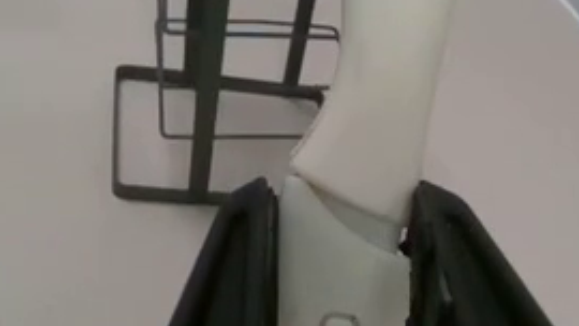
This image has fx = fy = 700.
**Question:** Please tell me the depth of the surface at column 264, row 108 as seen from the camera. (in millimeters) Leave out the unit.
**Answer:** 451

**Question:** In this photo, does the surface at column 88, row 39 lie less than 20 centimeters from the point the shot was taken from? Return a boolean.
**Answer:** False

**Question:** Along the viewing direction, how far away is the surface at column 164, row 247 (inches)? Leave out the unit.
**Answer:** 14.5

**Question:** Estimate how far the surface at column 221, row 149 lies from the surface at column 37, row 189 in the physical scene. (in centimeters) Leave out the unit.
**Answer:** 10.7

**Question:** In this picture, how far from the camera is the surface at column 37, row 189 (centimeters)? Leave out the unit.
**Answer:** 38.5

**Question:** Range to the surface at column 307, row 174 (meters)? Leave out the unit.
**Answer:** 0.115

